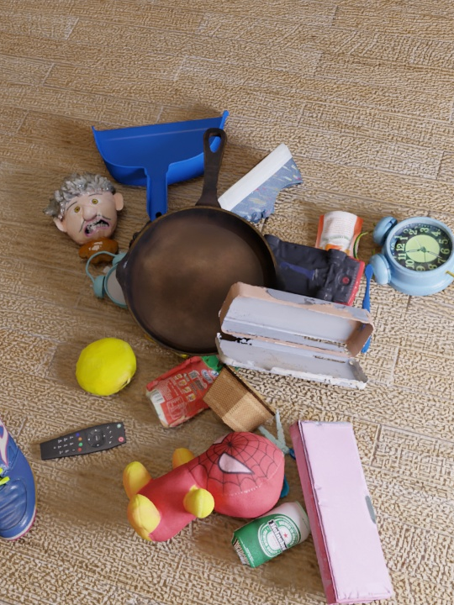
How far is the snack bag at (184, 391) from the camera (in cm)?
112.4
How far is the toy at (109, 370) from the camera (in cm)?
115.2
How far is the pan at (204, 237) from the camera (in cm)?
115.9
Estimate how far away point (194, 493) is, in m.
0.96
